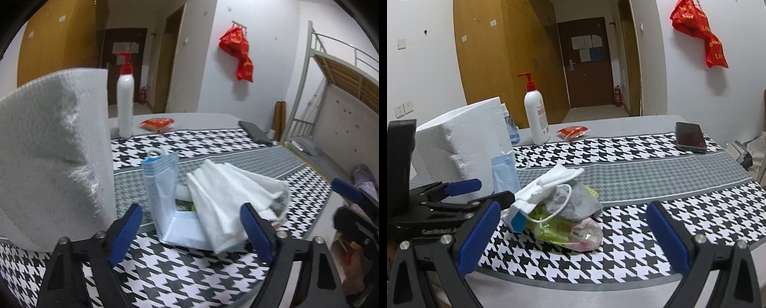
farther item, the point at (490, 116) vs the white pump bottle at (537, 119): The white pump bottle at (537, 119).
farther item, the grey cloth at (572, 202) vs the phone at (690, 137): The phone.
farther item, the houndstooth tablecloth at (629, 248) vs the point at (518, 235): The point at (518, 235).
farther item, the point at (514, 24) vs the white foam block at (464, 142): The point at (514, 24).
